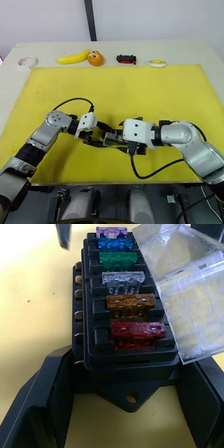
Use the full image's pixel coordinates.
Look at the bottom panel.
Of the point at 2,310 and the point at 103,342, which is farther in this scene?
the point at 2,310

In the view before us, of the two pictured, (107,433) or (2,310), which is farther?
(2,310)

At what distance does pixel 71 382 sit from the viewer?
0.079 meters

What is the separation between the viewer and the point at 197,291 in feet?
0.227

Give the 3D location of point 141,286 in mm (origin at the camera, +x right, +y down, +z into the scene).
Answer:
(14, -24, 88)

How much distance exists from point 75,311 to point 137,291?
0.036 meters

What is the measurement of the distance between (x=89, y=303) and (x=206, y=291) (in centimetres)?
4.8

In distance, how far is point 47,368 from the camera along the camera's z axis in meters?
0.067

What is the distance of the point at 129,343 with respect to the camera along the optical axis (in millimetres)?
73

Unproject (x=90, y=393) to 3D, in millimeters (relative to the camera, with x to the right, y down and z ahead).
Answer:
(-11, 28, 89)

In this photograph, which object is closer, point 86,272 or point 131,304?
point 131,304

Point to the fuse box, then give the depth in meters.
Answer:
(124,364), 0.073 meters

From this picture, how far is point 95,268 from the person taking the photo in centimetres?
10.0

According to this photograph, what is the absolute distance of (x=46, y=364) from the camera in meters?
0.069

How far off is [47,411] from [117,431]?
0.130 ft

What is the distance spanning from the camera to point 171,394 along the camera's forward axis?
0.090 m

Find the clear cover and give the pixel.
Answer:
(194,294)

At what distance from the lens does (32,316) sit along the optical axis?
11.9cm

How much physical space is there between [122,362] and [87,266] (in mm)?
65
